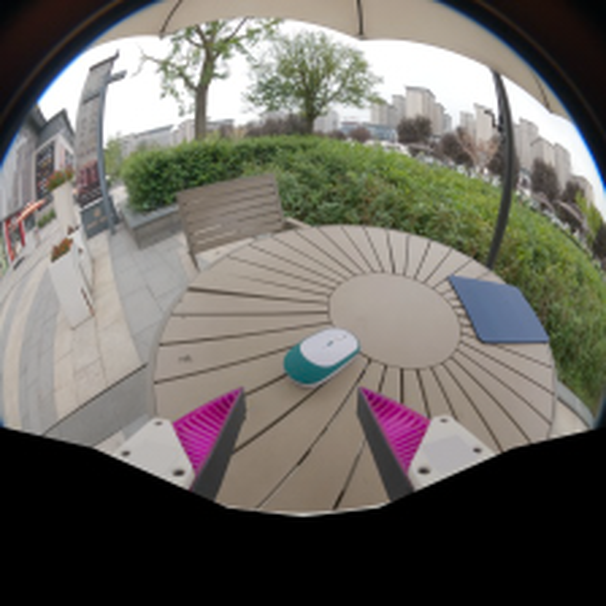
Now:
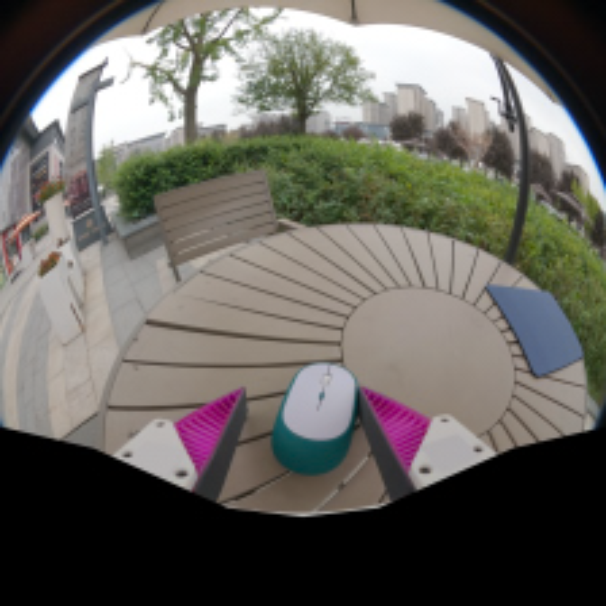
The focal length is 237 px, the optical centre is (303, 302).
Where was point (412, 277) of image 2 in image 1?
[386, 266]
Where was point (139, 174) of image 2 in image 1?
[150, 168]
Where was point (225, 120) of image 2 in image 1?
[234, 116]
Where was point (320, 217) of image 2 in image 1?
[323, 217]
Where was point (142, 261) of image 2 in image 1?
[151, 251]
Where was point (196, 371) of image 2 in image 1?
[231, 317]
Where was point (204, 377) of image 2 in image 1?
[237, 320]
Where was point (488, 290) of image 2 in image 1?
[449, 279]
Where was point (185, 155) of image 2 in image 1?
[195, 151]
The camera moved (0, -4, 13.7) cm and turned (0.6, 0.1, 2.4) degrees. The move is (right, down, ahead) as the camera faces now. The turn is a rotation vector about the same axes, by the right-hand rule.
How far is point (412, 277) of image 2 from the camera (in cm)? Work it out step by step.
Same point in image 1: (386, 266)
Lens distortion: too large to triangulate
Depth ~ 35.4 cm
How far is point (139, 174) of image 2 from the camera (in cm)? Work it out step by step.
Same point in image 1: (150, 168)
Lens distortion: too large to triangulate
Depth ~ 195.4 cm
